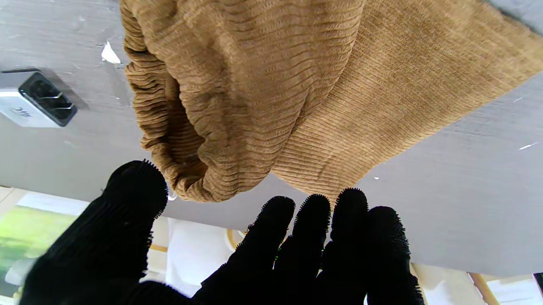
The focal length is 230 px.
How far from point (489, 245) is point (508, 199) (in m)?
0.19

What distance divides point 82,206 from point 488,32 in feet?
2.20

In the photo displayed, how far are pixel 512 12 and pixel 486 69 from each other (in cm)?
2.7

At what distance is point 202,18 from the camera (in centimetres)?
8.7

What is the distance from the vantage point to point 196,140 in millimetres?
170

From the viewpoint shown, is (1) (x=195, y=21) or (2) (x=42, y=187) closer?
(1) (x=195, y=21)

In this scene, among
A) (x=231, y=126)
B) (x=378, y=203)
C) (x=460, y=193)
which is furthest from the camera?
(x=378, y=203)

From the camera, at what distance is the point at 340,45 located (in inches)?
4.37

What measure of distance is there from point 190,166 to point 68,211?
52.0 centimetres

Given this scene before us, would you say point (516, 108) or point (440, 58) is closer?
point (440, 58)

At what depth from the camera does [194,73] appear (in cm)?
9.7

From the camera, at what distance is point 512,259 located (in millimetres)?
418

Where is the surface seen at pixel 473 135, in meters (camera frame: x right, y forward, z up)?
(0.163, 0.180, 0.021)

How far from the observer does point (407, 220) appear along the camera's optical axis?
0.34m

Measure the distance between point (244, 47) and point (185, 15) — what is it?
0.081 feet

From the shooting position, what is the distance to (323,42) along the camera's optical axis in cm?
10.8

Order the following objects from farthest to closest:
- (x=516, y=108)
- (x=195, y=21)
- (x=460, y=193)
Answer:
(x=460, y=193) → (x=516, y=108) → (x=195, y=21)

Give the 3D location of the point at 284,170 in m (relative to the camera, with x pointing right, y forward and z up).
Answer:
(0.018, 0.211, -0.007)

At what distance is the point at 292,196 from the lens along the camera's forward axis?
12.95 inches

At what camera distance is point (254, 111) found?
0.11 meters

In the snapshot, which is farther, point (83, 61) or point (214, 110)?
point (83, 61)

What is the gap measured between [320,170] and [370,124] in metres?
0.06

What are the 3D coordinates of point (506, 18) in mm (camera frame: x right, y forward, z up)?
(114, 107, 68)
